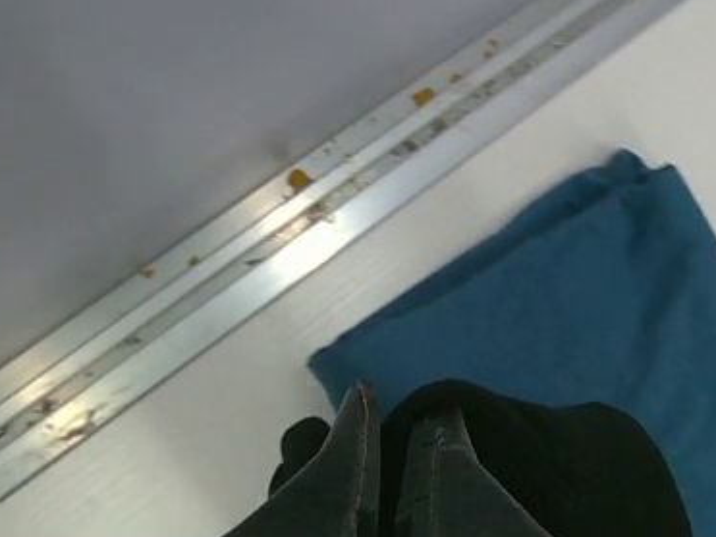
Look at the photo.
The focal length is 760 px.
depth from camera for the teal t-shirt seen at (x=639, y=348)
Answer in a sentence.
Along the camera's viewing axis, the teal t-shirt seen at (x=639, y=348) is 38.6 centimeters out.

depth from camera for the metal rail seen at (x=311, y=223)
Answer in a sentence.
Along the camera's viewing axis, the metal rail seen at (x=311, y=223) is 43.1 centimeters out.

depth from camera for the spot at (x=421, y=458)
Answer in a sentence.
Along the camera's viewing axis, the spot at (x=421, y=458) is 10.3 centimeters out.

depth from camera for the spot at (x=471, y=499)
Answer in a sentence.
Along the camera's viewing axis, the spot at (x=471, y=499) is 8.8 centimeters out.

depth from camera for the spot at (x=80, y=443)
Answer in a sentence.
Along the camera's viewing axis, the spot at (x=80, y=443) is 39.9 centimeters out.

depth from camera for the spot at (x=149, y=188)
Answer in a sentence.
Along the camera's viewing axis, the spot at (x=149, y=188) is 33.8 centimeters out.

